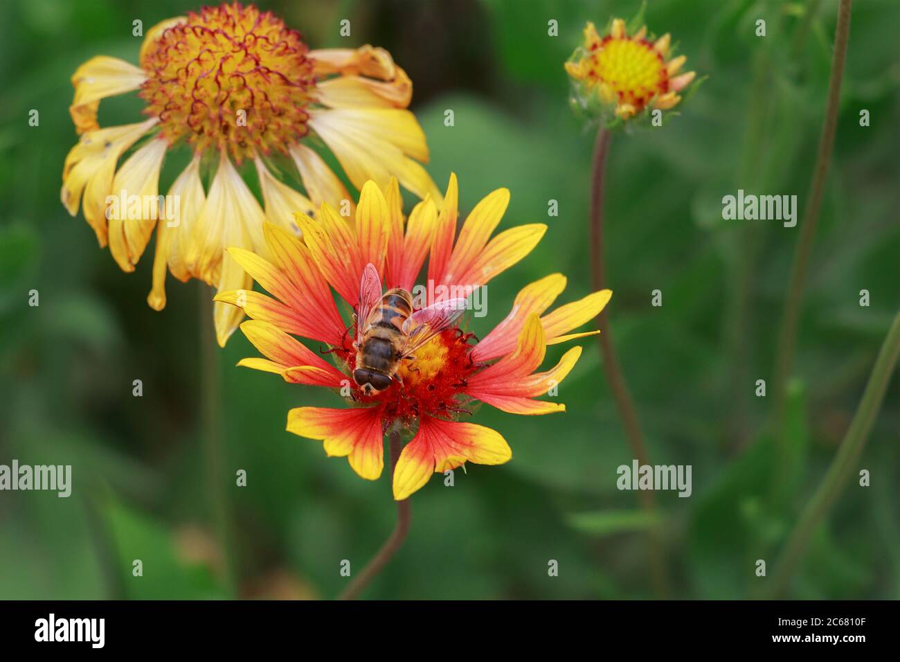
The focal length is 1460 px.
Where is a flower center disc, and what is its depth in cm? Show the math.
Position in the image: (428, 379)
Endpoints: (385, 414), (471, 347)
Apparent size = √((471 − 385)² + (414 − 347)²) = 109 px
True size ≈ 1.5 cm
Depth = focal length × true size ÷ apparent size = 1460 × 1.5 ÷ 109 = 20.1 cm
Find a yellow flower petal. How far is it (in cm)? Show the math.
Position in the image: (140, 213)
Endpoints: (122, 269), (151, 140)
Apparent size = √((151 − 122)² + (269 − 140)²) = 132 px
True size ≈ 1.8 cm
Depth = focal length × true size ÷ apparent size = 1460 × 1.8 ÷ 132 = 19.9 cm
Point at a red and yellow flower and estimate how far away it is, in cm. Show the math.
Position in the image: (437, 359)
Endpoints: (221, 292), (567, 373)
Apparent size = √((567 − 221)² + (373 − 292)²) = 355 px
True size ≈ 4.8 cm
Depth = focal length × true size ÷ apparent size = 1460 × 4.8 ÷ 355 = 19.7 cm
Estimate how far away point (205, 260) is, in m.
0.198
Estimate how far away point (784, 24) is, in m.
0.227
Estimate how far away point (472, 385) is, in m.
0.199
